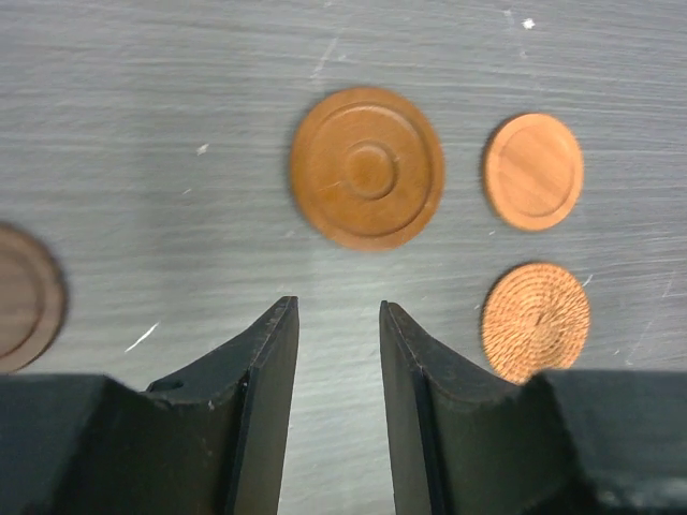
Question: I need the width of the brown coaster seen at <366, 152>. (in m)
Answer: In reality, the brown coaster seen at <366, 152> is 0.107 metres wide.

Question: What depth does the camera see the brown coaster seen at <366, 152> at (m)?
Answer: Measured from the camera, the brown coaster seen at <366, 152> is 0.284 metres away.

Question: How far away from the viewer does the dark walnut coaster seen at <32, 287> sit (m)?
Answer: Along the camera's viewing axis, the dark walnut coaster seen at <32, 287> is 0.237 metres out.

